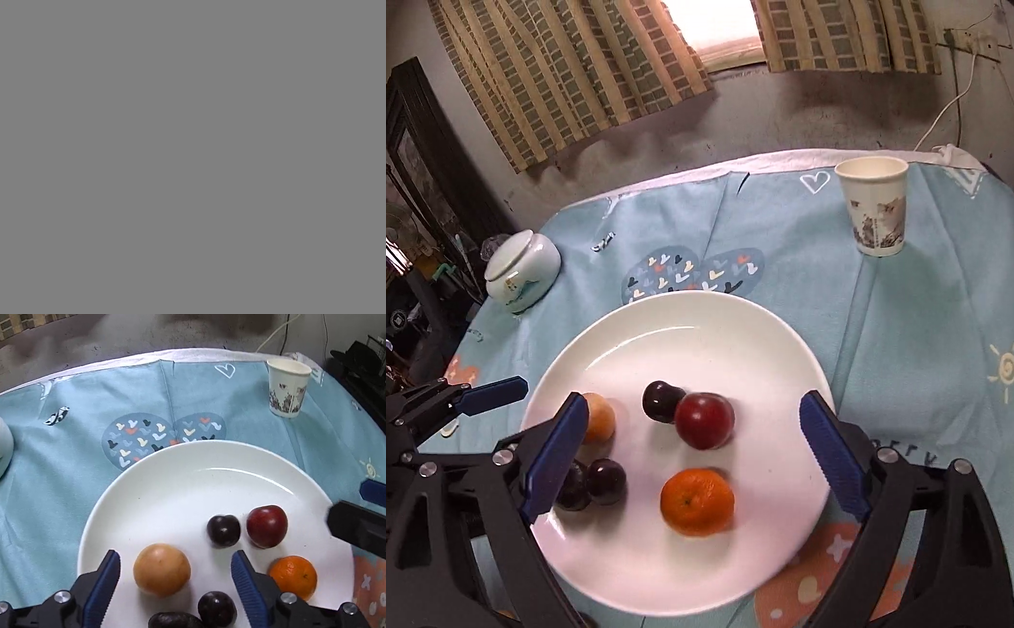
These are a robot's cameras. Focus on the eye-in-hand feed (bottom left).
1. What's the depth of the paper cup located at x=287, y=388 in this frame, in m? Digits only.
0.297
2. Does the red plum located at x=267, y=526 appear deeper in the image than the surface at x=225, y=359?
no
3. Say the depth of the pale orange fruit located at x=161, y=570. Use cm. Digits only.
15.3
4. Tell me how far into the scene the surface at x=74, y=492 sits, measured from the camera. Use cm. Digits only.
22.7
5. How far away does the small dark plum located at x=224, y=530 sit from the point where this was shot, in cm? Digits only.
18.6
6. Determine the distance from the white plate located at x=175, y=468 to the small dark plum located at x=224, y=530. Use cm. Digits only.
8.4
